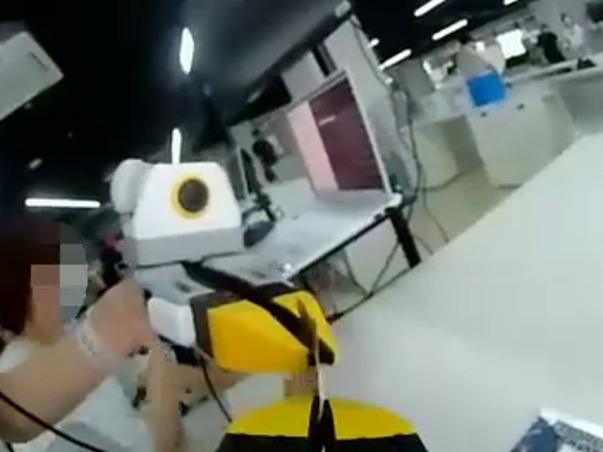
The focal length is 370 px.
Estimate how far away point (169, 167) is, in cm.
21.5
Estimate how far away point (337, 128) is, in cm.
67.8
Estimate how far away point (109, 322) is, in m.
0.26
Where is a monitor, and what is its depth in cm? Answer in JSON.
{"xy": [327, 124], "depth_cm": 70.7}
